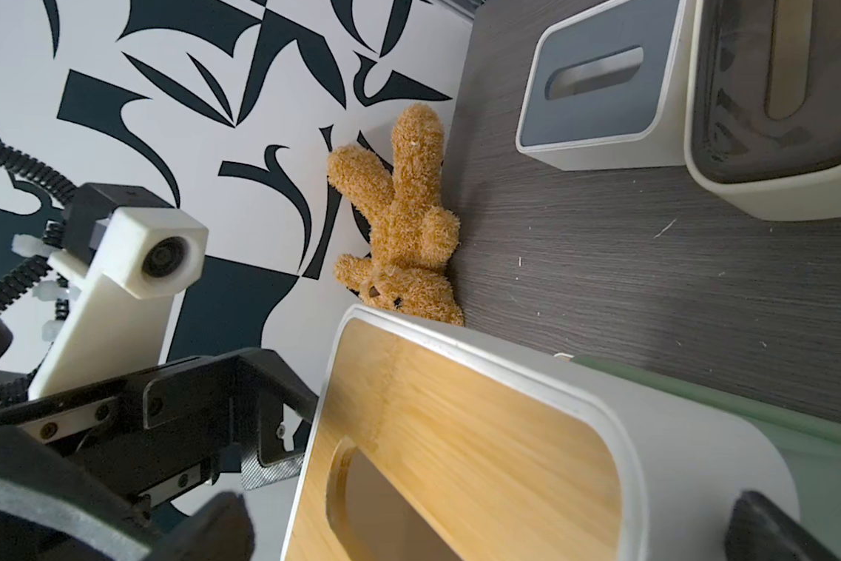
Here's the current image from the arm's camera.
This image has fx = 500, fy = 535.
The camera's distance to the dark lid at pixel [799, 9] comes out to 11.1 in.
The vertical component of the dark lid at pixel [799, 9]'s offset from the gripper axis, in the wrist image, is 2.6 in up.
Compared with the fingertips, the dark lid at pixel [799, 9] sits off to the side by 6.7 in right.
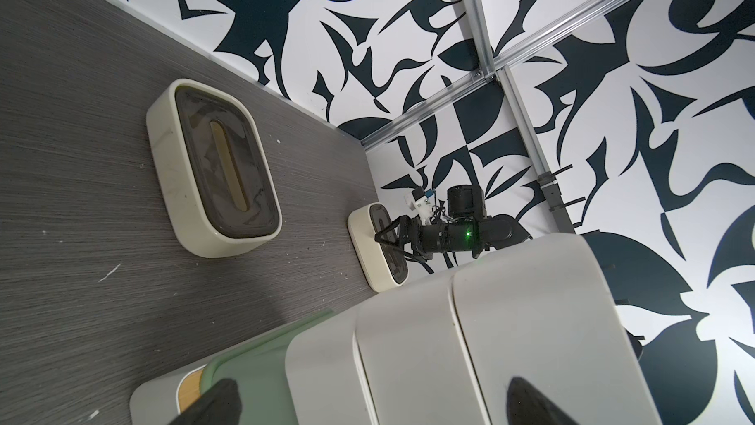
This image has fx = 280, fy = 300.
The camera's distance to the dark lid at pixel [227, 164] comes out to 13.8 in.
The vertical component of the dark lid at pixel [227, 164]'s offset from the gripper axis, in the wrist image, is 0.3 in up.
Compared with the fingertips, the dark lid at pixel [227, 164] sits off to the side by 6.9 in left.
